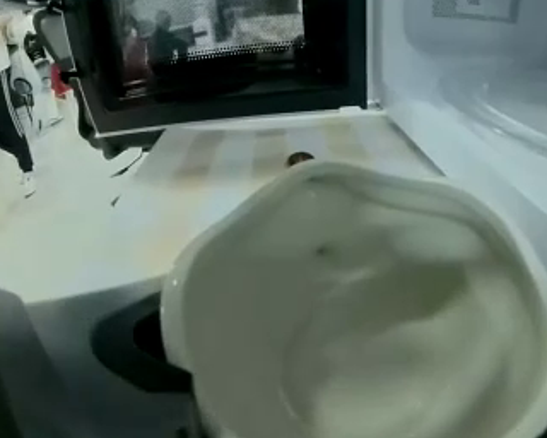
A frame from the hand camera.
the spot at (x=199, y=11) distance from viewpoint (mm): 215
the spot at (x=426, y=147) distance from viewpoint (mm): 160
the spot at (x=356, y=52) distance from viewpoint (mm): 203
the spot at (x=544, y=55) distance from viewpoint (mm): 154
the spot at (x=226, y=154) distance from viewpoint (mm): 247
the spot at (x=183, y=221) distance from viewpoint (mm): 195
